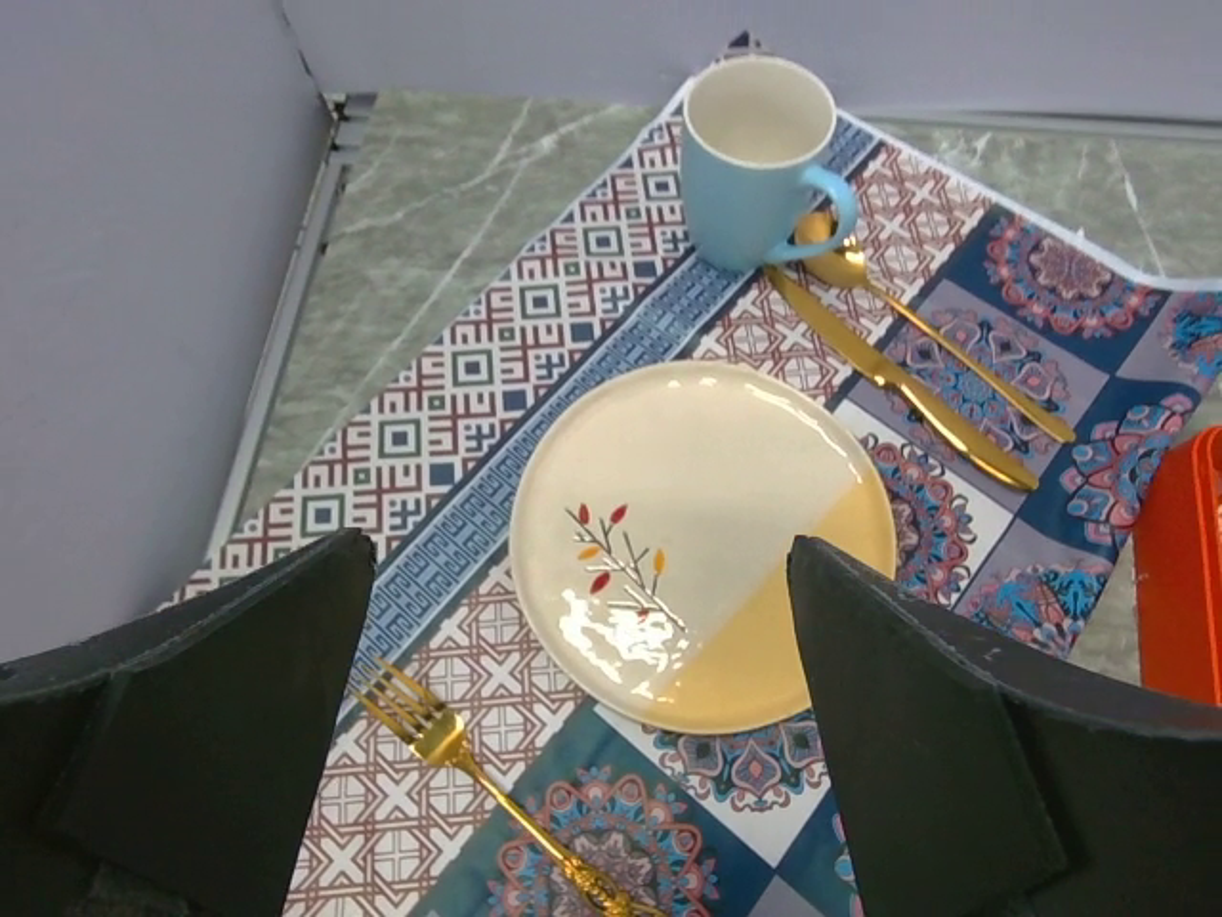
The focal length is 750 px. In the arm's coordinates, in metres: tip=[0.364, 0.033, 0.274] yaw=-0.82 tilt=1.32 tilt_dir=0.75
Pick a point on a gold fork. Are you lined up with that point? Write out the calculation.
Gold fork: at (451, 757)
Spot straight below the gripper: (603, 709)
Gap right in the picture: about -0.077 m
Gap up in the picture: about -0.024 m
Picture right, in the arm's axes = (cos(yaw), sin(yaw)) = (cos(-0.82), sin(-0.82)) = (0.682, -0.731)
Picture up, in the arm's axes = (-sin(yaw), cos(yaw)) = (0.731, 0.682)
Move = gap right * picture right + gap up * picture up = -0.077 * (0.682, -0.731) + (-0.024) * (0.731, 0.682) = (-0.070, 0.040) m
New position = tip + move = (0.364, 0.033) + (-0.070, 0.040) = (0.294, 0.073) m
Length of the move = sqrt((-0.070)^2 + 0.040^2) = 0.081 m
Lined up (within 0.02 m)? 0.081 >= 0.02, so no
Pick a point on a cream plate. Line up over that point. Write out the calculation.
Cream plate: at (764, 476)
Spot straight below the gripper: (603, 709)
Gap right in the picture: about 0.088 m
Gap up in the picture: about 0.125 m
Picture right, in the arm's axes = (cos(yaw), sin(yaw)) = (cos(-0.82), sin(-0.82)) = (0.682, -0.731)
Picture up, in the arm's axes = (-sin(yaw), cos(yaw)) = (0.731, 0.682)
Move = gap right * picture right + gap up * picture up = 0.088 * (0.682, -0.731) + 0.125 * (0.731, 0.682) = (0.151, 0.021) m
New position = tip + move = (0.364, 0.033) + (0.151, 0.021) = (0.515, 0.054) m
Length of the move = sqrt(0.151^2 + 0.021^2) = 0.152 m
Lined up already (within 0.02 m)? 0.152 >= 0.02, so no
